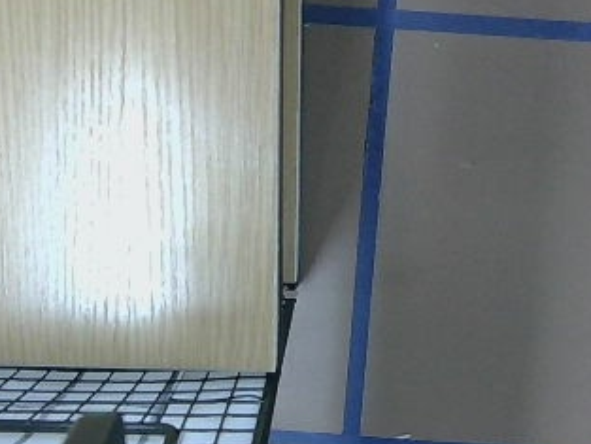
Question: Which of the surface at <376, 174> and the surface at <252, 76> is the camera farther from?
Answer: surface at <376, 174>

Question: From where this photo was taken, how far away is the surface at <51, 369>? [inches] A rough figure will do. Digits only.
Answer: 18

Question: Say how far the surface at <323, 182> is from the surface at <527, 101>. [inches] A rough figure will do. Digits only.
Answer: 5

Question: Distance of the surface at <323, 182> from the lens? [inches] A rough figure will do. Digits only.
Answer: 18

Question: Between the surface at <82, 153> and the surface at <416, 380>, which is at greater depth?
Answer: surface at <416, 380>

